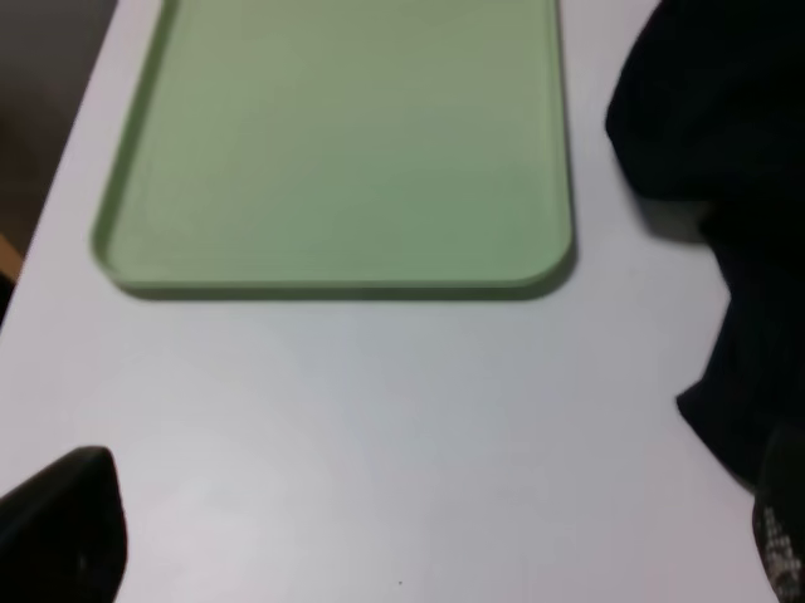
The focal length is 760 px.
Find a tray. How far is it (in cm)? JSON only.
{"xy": [338, 137], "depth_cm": 47.0}
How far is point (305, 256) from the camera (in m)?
0.428
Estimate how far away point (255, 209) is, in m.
0.446
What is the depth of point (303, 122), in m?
0.479
